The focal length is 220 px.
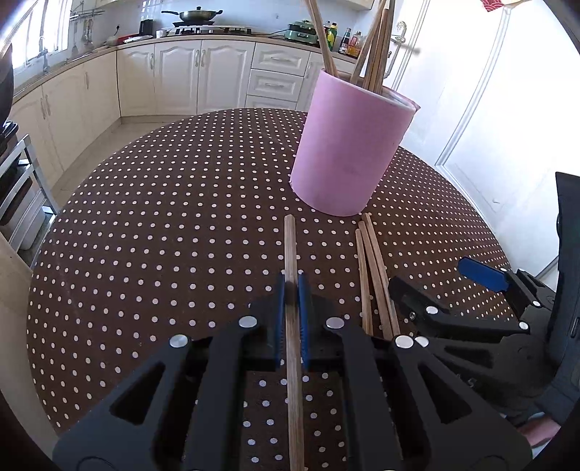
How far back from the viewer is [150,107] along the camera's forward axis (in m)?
1.41

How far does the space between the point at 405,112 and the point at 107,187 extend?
25.7 cm

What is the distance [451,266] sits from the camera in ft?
0.61

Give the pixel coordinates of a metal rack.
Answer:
[40, 173]

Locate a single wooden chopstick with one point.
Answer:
(290,246)

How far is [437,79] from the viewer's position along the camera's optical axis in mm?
412

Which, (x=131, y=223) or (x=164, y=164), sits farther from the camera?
(x=164, y=164)

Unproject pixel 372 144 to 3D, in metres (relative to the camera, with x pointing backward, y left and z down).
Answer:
(-0.140, -0.055, -0.054)

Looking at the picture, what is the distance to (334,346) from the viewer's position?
70 mm

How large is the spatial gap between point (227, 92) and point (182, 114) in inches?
17.14

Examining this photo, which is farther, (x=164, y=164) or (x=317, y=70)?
(x=317, y=70)

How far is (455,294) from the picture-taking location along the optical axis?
164 mm

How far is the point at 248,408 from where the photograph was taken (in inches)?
3.40

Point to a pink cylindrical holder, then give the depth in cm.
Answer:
(346, 145), 14.3 cm

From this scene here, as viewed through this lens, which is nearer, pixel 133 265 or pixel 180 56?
pixel 133 265

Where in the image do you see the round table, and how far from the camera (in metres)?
(163, 217), 0.153 metres

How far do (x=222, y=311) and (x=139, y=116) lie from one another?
2.10 m

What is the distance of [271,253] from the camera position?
0.16 m

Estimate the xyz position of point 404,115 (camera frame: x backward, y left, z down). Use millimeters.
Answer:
(-124, -75, -73)

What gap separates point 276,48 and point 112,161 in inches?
61.20

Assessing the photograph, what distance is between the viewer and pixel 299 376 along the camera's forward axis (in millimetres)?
99
